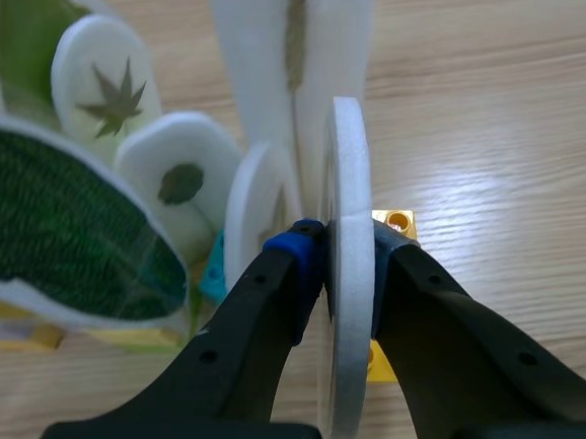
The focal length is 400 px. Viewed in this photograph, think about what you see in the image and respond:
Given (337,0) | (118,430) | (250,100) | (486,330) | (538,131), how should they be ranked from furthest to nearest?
(538,131) > (250,100) > (337,0) > (486,330) > (118,430)

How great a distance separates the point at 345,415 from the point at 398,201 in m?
0.146

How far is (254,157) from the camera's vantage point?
0.474 ft

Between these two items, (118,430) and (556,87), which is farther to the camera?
(556,87)

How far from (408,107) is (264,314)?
201mm

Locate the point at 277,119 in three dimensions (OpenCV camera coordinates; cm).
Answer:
(-0.6, -3.7, 14.7)

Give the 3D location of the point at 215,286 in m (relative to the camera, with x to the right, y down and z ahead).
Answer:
(-0.035, 0.030, 0.180)

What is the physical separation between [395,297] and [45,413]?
6.78 inches

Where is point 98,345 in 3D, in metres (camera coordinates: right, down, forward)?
(-0.095, 0.062, 0.196)

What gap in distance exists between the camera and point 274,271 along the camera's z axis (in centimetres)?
11.1

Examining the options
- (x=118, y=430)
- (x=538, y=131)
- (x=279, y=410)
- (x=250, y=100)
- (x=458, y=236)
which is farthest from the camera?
(x=538, y=131)

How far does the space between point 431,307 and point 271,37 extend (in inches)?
3.54

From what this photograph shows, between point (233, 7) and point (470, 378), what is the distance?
0.368 feet

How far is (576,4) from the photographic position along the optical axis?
286 mm

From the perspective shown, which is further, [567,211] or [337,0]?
[567,211]

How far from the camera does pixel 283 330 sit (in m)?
0.113

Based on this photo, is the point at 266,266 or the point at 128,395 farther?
the point at 128,395

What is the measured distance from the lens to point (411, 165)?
0.230 m

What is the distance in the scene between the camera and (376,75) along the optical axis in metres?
0.270

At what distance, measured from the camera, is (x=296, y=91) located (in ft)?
0.460

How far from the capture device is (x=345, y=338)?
0.084 metres

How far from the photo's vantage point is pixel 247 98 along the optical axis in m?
0.139

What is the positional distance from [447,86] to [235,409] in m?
0.249
